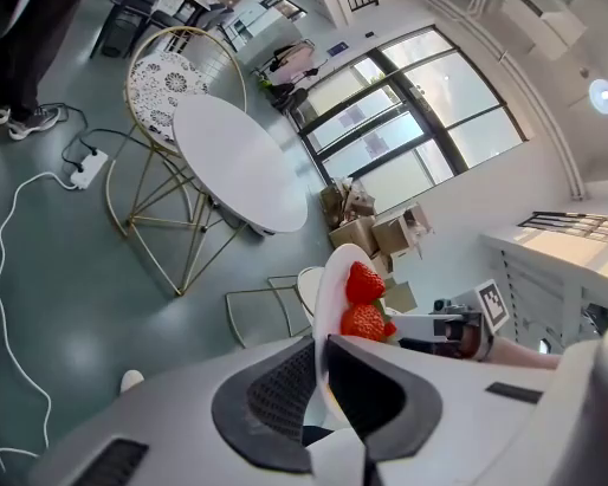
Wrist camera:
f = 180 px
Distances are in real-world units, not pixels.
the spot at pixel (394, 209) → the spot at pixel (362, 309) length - 3.6 m
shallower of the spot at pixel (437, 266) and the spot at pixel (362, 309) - the spot at pixel (362, 309)
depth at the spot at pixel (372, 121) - 3.2 m
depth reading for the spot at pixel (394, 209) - 3.3 m
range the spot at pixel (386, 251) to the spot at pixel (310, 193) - 1.5 m
